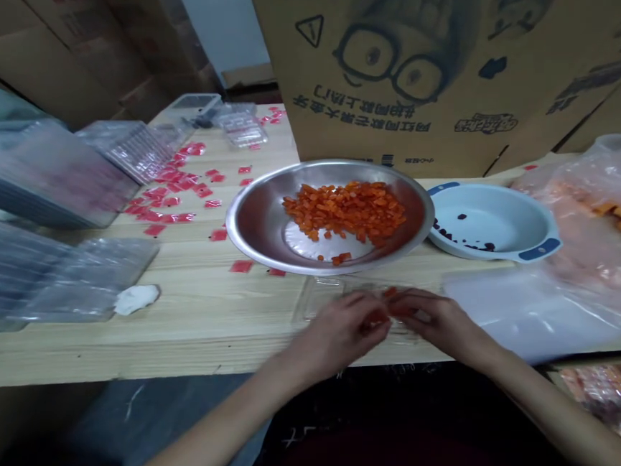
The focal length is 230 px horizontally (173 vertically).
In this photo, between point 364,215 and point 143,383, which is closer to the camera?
point 364,215

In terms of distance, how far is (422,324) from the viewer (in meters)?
0.270

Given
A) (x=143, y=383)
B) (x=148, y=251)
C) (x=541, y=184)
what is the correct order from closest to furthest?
(x=541, y=184) → (x=148, y=251) → (x=143, y=383)

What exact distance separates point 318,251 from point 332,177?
22.4 cm

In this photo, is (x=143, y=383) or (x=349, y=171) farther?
(x=143, y=383)

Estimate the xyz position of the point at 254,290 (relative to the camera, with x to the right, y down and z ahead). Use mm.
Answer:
(-101, 143, 433)

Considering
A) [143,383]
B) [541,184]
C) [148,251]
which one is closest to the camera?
[541,184]

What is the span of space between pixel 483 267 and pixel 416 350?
0.233 meters

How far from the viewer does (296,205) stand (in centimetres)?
53.8

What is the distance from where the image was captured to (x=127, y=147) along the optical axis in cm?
68.3

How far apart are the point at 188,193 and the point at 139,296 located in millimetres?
370

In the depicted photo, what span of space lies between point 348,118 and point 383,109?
0.069m

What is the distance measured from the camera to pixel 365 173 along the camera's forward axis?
505mm

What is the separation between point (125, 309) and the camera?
0.436 m

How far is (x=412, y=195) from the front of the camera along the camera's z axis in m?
0.424

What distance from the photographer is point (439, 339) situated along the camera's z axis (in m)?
0.243

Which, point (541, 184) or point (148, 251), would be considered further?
point (148, 251)

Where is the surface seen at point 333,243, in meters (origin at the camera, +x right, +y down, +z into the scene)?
(0.049, 0.029, 0.477)

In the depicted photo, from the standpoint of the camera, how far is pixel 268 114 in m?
0.967

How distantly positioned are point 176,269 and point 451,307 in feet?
1.668

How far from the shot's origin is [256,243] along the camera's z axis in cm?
42.8

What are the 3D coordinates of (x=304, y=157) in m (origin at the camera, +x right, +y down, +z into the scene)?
(-0.010, -0.237, 0.561)

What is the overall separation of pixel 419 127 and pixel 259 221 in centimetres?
40.6
